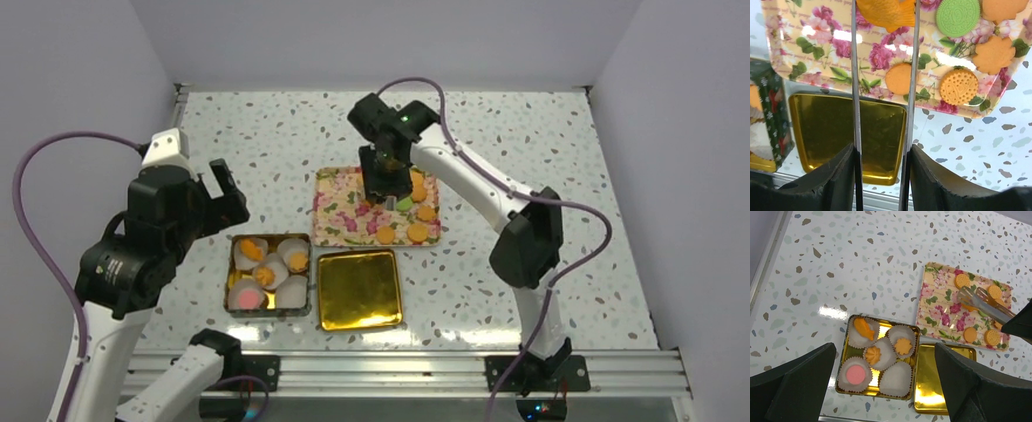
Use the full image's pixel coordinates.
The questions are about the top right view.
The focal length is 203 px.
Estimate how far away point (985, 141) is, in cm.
31.3
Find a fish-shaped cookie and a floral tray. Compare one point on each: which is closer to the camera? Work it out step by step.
Fish-shaped cookie: pixel (885, 10), depth ≈ 17.5 cm
Floral tray: pixel (819, 49), depth ≈ 25.4 cm
Compare the depths: 17.5 < 25.4
Closer to the camera: fish-shaped cookie
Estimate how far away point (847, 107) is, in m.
0.302
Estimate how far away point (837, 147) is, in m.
0.353
